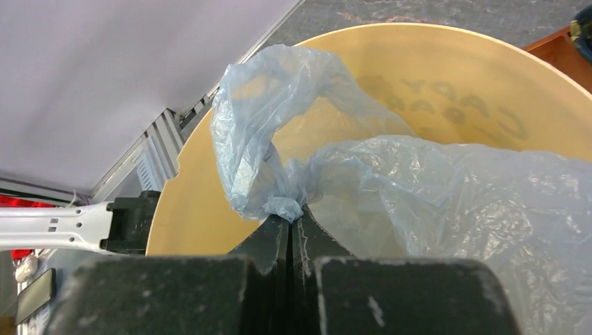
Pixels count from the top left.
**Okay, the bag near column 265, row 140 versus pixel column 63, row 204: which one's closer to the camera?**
It looks like the bag near column 265, row 140 is nearer.

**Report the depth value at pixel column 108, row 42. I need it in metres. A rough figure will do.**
Approximately 0.51 m.

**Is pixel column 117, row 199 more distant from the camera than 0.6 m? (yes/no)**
no

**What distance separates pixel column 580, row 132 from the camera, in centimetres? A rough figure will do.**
I'd estimate 11 cm.

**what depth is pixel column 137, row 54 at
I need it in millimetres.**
547 mm.

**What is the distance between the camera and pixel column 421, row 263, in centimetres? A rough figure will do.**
Close to 3 cm.

